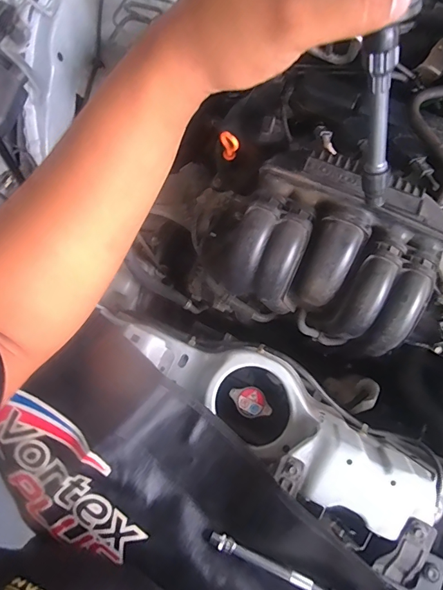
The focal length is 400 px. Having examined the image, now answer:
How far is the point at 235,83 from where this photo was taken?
0.20 metres

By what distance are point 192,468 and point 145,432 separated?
77mm

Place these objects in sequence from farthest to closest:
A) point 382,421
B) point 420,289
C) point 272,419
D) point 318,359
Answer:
point 318,359 → point 382,421 → point 272,419 → point 420,289

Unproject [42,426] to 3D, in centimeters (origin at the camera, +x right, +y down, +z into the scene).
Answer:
(-22.2, 16.2, 52.8)

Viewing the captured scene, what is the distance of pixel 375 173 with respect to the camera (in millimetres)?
278

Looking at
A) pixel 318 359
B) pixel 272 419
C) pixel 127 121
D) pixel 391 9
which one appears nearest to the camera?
pixel 391 9

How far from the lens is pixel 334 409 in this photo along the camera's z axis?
61.6 centimetres

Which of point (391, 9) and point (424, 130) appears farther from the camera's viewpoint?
point (424, 130)

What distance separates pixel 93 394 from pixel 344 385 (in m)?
0.44

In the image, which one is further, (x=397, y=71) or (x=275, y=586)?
(x=397, y=71)

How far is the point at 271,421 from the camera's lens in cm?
67.1

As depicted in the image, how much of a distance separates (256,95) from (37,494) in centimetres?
65.1

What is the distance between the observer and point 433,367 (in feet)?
2.22

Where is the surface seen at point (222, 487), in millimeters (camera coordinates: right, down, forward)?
(2, 243, 535)

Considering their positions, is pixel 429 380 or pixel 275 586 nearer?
pixel 275 586

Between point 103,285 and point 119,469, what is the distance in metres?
0.32

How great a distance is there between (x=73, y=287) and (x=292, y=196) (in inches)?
14.34

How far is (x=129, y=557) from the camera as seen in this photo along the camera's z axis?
50.3cm

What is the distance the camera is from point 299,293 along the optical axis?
0.57 meters

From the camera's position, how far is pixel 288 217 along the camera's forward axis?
0.53 metres

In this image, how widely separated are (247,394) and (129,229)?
39.4 cm

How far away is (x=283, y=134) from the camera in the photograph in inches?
23.28

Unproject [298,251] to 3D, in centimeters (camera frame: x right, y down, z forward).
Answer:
(10.4, -5.9, 53.7)
